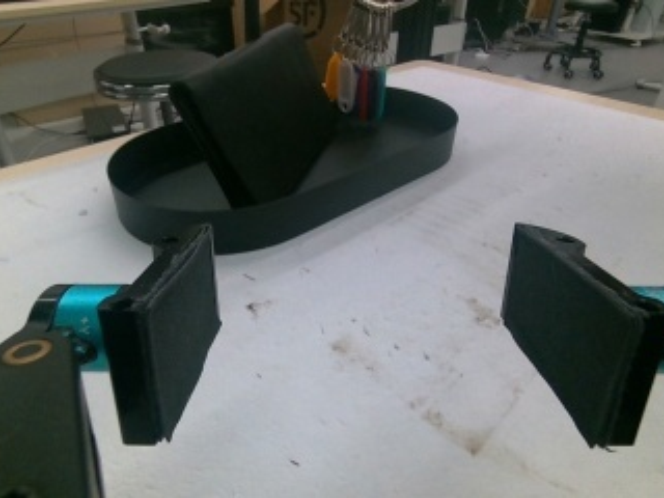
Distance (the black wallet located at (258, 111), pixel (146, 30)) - 1704 millimetres
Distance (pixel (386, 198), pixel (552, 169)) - 153 millimetres
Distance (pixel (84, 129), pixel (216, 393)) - 2244 millimetres
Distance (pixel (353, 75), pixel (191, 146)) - 156 millimetres
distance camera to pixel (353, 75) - 401 millimetres
